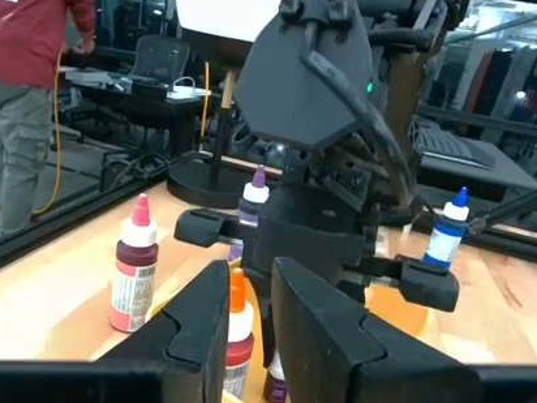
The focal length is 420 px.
Operator: remaining fingertip advance to the bottle at 137,247? Reply in plain English.
Robot: 8.2 inches forward.
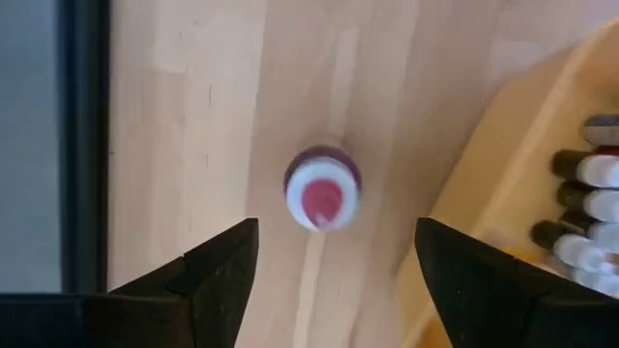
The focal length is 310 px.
Operator: remaining fingertip advance to the bottle at 581,165? Reply in plain English.
Robot: 3.0 inches forward.
